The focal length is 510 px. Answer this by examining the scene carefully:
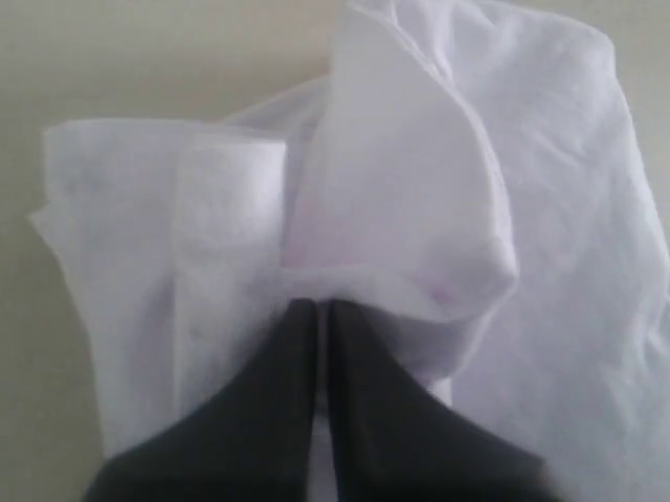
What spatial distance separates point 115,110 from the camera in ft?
0.682

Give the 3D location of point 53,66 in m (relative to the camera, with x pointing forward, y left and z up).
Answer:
(0.210, 0.113, 0.065)

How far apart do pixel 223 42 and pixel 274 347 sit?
176mm

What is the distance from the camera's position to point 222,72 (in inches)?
8.87

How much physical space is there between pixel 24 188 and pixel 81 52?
0.061 metres

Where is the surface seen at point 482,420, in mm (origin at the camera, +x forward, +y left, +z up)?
(162, -46, -60)

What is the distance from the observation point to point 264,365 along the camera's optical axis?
0.282 ft

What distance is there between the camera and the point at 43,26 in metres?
0.212

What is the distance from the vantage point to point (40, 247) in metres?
0.192

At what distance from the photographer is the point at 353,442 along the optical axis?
0.220 ft

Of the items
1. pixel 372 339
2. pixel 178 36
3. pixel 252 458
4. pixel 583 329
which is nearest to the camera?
pixel 252 458

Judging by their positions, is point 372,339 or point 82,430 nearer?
point 372,339

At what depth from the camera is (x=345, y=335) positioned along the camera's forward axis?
98mm

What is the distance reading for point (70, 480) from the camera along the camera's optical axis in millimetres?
179

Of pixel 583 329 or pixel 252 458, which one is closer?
pixel 252 458

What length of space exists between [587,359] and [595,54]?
0.388ft

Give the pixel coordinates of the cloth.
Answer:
(419, 188)

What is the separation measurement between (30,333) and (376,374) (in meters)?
0.157
